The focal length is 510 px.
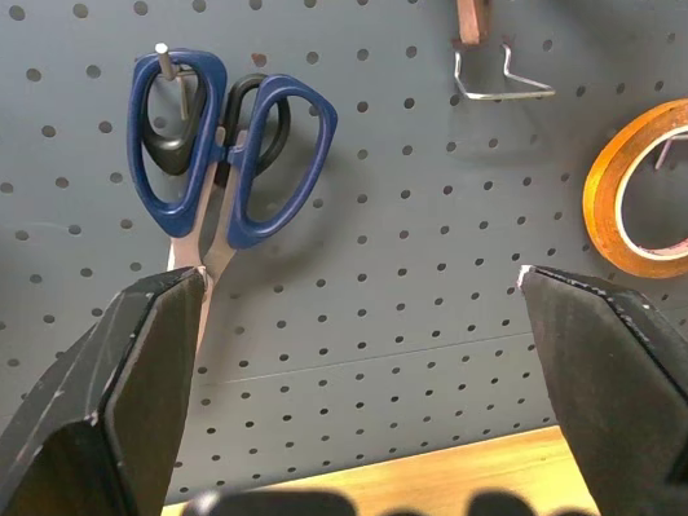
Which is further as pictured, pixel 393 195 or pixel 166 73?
pixel 393 195

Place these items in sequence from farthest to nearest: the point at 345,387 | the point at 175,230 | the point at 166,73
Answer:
1. the point at 345,387
2. the point at 175,230
3. the point at 166,73

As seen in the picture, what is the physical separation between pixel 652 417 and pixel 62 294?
26.1cm

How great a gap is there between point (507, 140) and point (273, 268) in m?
0.142

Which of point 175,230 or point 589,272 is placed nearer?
point 175,230

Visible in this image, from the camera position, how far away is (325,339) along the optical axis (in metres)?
0.306

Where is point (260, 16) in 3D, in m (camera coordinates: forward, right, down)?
(0.215, -0.036, -0.105)

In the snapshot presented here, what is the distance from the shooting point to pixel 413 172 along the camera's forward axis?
0.267 meters

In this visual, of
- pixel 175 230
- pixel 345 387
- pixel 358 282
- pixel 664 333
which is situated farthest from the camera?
pixel 345 387

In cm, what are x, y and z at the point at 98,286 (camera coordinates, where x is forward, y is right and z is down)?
(25.6, -12.6, 1.5)

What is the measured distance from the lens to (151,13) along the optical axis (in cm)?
20.5

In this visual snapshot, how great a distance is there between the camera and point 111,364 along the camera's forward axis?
68 mm

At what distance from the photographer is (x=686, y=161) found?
300mm

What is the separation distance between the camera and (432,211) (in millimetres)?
281

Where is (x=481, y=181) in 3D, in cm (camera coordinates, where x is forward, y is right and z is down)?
(27.9, 7.5, -4.2)

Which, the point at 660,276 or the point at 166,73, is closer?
the point at 166,73

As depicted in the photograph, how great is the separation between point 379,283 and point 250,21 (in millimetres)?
155

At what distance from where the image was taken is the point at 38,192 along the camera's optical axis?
22.8 centimetres

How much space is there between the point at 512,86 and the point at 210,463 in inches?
11.51

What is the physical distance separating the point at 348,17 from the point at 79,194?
149 millimetres

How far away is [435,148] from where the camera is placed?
0.263 metres

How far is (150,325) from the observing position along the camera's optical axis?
0.076m

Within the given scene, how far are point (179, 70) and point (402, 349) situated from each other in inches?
8.32
